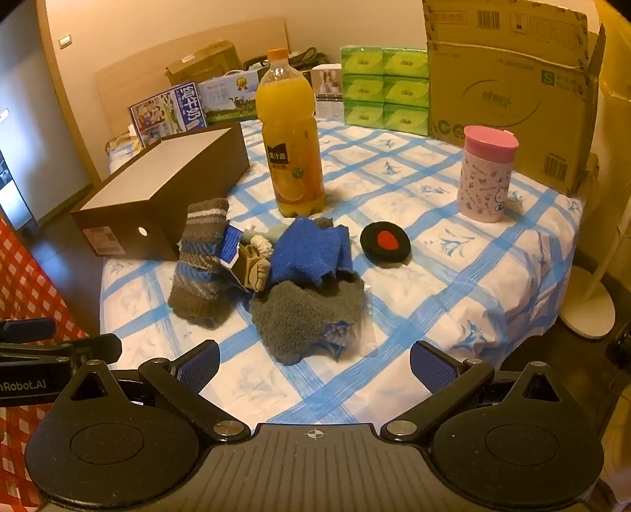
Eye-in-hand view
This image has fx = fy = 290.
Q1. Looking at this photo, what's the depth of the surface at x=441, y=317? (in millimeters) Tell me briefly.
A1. The surface at x=441, y=317 sits 306 millimeters from the camera.

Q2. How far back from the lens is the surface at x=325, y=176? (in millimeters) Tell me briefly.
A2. From where the picture was taken, the surface at x=325, y=176 is about 584 millimeters away.

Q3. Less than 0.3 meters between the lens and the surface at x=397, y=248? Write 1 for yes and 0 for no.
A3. 0

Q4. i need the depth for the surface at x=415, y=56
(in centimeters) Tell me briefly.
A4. Along the camera's viewing axis, the surface at x=415, y=56 is 57.9 centimeters out.

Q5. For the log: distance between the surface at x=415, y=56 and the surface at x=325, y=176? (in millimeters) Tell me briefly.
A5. Straight-line distance, the surface at x=415, y=56 to the surface at x=325, y=176: 434 millimeters.

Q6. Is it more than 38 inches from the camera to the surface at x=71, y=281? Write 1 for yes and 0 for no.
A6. 1

